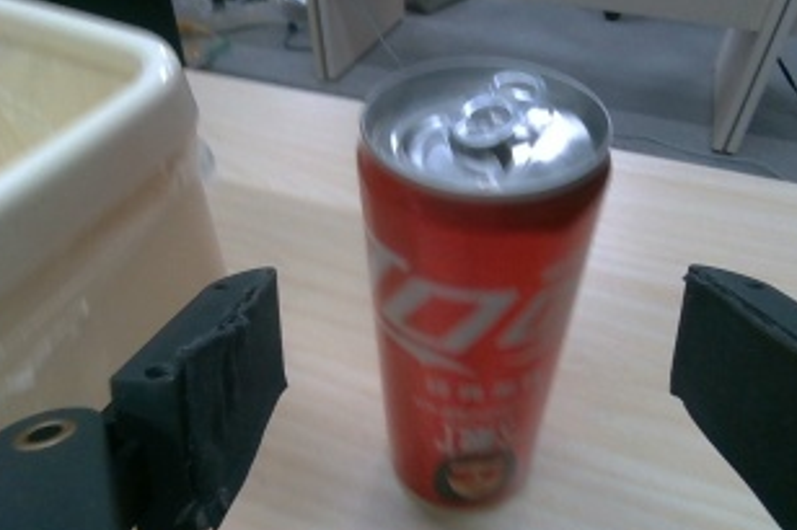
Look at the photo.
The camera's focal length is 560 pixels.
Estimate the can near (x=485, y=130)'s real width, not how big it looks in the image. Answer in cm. Just about 4.9 cm.
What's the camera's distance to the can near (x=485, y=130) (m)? It's roughly 0.121 m from the lens.
